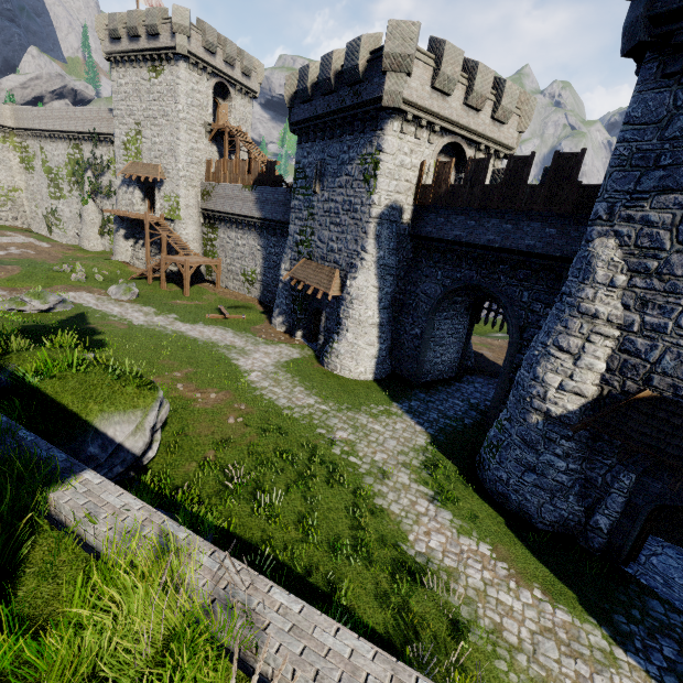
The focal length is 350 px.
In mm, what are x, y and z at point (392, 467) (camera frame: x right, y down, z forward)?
(1946, 4779, 13407)

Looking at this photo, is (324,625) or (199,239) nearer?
(324,625)

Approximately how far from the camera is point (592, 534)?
35.8 feet

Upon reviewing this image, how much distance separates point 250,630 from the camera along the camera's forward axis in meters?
3.07

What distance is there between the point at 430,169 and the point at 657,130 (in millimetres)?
11263

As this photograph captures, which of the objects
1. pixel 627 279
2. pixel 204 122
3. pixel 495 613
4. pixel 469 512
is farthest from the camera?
pixel 204 122

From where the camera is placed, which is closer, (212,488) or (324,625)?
(324,625)

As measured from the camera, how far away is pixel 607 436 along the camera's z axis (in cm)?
1056

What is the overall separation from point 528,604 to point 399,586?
3302 millimetres

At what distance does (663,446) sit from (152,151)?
43.0 m

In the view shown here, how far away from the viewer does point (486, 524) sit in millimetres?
11344

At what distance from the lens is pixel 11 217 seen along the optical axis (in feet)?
163

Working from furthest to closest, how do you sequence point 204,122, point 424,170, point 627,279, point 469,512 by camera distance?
point 204,122 > point 424,170 > point 469,512 > point 627,279

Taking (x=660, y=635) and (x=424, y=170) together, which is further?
(x=424, y=170)

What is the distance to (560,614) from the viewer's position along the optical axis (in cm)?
882

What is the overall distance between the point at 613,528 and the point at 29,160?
2784 inches

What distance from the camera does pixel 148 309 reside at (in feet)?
90.3

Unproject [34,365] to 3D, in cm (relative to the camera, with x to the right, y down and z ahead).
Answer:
(-762, 58, 876)

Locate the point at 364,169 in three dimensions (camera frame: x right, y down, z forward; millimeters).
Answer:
(1206, -9187, 18704)

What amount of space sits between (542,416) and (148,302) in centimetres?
2907

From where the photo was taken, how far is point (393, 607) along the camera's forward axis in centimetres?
845

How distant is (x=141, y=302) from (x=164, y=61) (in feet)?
72.9

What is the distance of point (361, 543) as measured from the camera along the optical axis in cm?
1001
